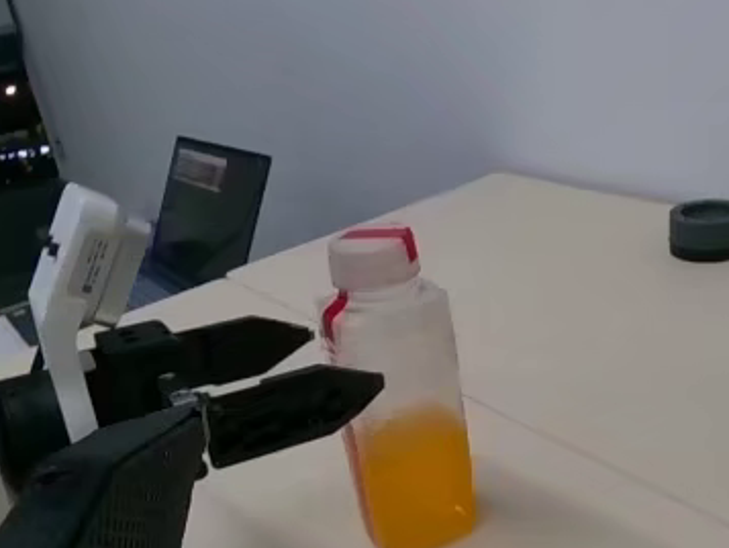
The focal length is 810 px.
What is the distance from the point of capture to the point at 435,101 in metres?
1.000

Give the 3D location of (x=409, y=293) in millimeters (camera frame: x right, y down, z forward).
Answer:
(19, 9, 340)

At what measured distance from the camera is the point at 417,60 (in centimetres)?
100.4

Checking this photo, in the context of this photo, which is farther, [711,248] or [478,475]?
[711,248]

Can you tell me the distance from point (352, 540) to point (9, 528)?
0.346m

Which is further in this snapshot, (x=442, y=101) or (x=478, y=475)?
(x=442, y=101)

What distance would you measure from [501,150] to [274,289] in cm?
33.9

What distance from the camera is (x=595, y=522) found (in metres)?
0.378

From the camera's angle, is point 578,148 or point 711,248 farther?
point 578,148

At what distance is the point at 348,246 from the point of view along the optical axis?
0.341 meters

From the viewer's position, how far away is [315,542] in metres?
0.398

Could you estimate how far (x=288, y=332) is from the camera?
0.368 m

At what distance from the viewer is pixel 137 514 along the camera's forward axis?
0.078 meters

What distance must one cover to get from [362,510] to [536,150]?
0.605m

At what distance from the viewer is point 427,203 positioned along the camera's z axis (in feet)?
2.954

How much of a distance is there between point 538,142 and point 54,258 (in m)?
0.692

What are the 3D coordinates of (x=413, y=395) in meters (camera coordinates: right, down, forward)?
(0.022, 0.053, 0.345)

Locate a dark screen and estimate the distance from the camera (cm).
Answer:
(213, 203), 109.8 cm
